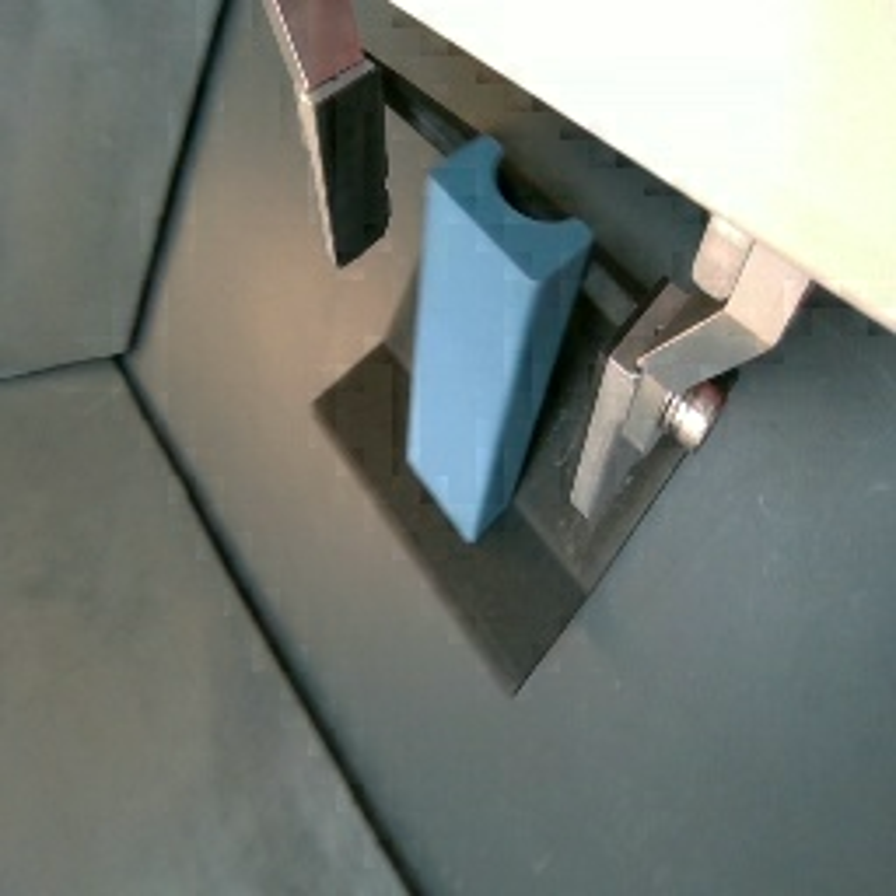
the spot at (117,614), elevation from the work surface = 1.9 inches
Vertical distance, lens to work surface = 8.0 inches
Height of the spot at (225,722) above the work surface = 1.3 inches
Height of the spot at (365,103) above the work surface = 3.7 inches
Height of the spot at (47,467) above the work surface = 1.9 inches
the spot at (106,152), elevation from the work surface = 1.2 inches
